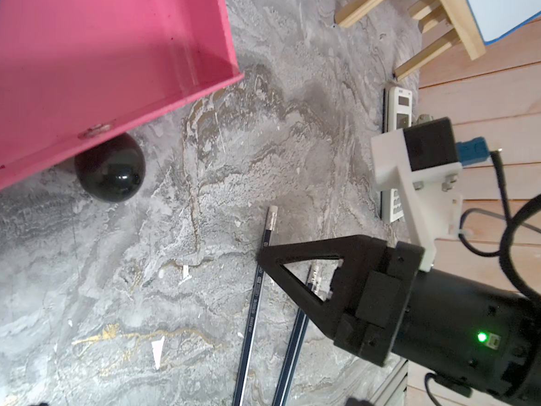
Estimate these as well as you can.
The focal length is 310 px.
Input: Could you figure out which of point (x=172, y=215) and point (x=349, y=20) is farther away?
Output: point (x=349, y=20)
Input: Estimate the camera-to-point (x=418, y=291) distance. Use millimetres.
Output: 209
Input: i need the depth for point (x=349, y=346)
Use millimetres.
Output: 198
